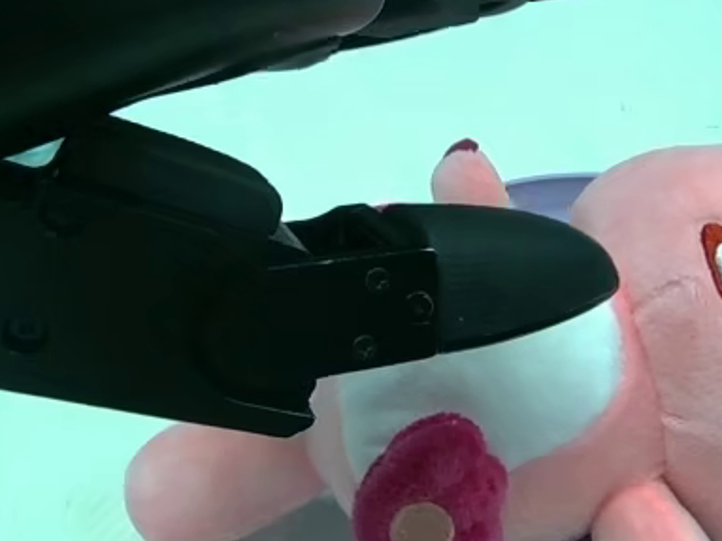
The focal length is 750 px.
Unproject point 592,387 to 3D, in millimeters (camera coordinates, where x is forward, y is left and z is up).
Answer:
(166, -52, -26)

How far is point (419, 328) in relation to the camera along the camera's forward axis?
0.359 feet

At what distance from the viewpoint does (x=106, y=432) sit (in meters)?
0.29

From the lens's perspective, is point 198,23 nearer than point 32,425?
Yes

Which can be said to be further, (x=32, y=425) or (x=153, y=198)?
(x=32, y=425)

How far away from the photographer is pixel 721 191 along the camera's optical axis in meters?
0.19

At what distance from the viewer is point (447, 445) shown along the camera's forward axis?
14.5 centimetres

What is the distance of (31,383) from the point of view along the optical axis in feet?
0.31

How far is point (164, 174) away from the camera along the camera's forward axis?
99 millimetres

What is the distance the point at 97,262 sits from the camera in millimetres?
92

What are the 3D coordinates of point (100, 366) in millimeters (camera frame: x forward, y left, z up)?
(96, 32, -12)

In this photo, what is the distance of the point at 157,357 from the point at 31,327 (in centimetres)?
1.6

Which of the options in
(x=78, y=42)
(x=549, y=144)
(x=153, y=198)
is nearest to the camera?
(x=78, y=42)

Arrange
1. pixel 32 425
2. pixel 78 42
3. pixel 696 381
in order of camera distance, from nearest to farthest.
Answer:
pixel 78 42
pixel 696 381
pixel 32 425

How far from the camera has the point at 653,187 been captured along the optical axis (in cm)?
20.0

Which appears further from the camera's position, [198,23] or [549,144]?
[549,144]

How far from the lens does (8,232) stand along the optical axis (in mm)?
86

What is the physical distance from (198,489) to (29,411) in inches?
4.97

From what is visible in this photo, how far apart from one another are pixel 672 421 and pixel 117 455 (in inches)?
7.76

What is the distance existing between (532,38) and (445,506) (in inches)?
16.58

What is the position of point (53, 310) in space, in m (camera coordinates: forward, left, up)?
(0.091, 0.037, -0.005)

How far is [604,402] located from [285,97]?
344 millimetres
